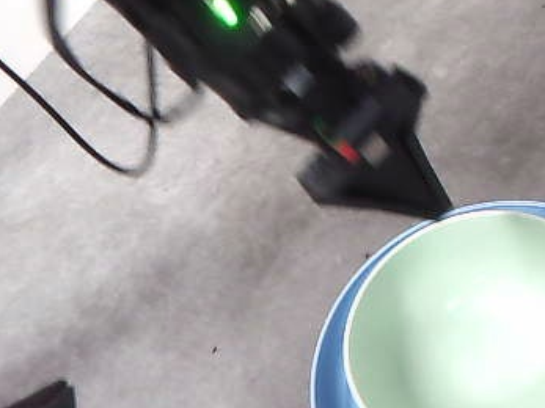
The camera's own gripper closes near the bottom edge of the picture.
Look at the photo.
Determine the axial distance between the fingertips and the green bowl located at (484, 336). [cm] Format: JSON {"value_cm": 24.8}
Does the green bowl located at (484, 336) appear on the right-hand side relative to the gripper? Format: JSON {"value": true}
